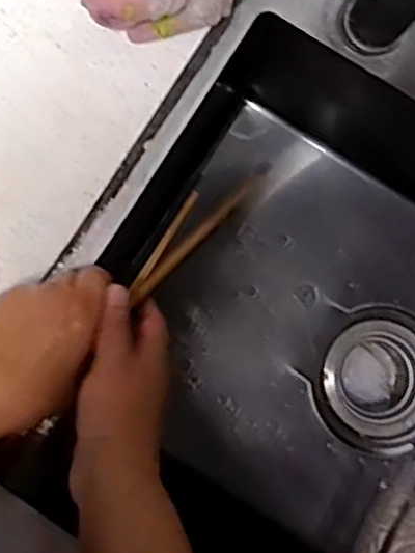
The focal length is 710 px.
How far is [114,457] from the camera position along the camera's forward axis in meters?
0.41

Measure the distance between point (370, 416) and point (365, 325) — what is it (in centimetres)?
8.9

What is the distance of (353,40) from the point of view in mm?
509

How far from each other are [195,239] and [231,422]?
0.27 meters

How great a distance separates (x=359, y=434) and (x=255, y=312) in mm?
147

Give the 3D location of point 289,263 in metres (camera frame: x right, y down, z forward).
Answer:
(0.082, -0.016, 0.720)

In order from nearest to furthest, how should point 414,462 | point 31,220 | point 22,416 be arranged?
1. point 22,416
2. point 31,220
3. point 414,462

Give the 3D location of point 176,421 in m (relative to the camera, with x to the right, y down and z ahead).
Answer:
(-0.030, 0.133, 0.710)

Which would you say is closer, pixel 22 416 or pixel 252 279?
pixel 22 416

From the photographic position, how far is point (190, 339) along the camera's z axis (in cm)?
71.2

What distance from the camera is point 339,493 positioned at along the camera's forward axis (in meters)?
0.72

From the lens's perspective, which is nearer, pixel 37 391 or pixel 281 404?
pixel 37 391

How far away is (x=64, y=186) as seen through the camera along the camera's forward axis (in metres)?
0.50

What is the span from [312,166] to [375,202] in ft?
0.24

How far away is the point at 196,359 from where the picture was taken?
2.344ft

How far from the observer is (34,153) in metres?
0.50

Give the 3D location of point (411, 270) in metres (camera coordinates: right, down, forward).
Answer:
(0.223, -0.010, 0.802)

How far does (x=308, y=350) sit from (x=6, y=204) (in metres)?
0.35

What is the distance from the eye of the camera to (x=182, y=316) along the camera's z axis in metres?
0.71

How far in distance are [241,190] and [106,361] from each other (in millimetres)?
326

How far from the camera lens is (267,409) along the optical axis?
28.42 inches

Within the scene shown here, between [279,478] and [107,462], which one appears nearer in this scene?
[107,462]

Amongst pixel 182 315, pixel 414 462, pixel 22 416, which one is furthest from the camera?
pixel 414 462
